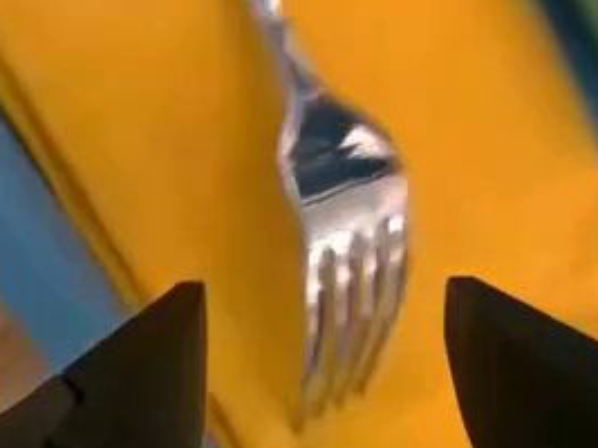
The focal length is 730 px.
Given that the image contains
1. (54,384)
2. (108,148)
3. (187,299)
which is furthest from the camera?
(108,148)

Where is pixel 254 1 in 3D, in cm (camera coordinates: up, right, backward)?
(4.2, -0.9, -13.3)

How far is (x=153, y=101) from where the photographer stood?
0.125 m

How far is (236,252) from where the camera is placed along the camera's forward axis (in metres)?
0.135

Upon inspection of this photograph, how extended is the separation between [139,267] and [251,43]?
46 mm

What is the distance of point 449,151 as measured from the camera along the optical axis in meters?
0.162

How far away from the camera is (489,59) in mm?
166

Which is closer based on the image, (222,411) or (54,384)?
(54,384)

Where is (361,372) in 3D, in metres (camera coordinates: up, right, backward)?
(-0.030, 0.012, -0.150)

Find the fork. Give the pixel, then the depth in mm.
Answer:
(299,119), 128 mm

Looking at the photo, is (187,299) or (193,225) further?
(193,225)

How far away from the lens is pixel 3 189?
0.107 meters

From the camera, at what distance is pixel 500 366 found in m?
0.089

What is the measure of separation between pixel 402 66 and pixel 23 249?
3.39 inches

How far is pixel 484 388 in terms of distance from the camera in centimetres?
9.4

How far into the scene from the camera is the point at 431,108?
158 millimetres
